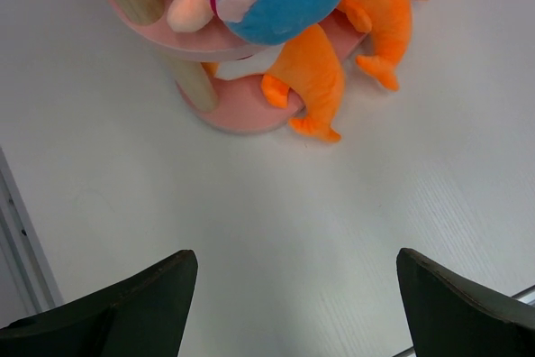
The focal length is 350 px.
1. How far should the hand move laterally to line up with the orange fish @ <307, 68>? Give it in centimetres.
Right: 1.2 centimetres.
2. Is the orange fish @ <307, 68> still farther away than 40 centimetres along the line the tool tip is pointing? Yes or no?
No.
